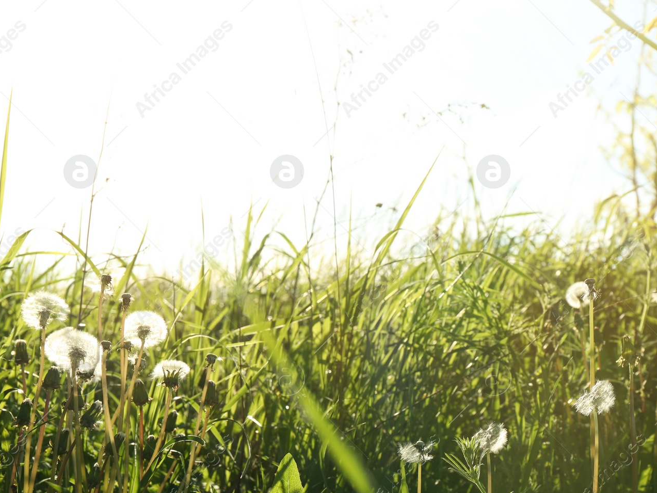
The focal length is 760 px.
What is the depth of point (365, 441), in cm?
82.7
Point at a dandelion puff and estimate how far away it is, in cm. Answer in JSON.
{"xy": [74, 350], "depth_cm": 61.0}
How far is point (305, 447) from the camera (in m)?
0.840
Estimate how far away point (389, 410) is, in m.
0.868
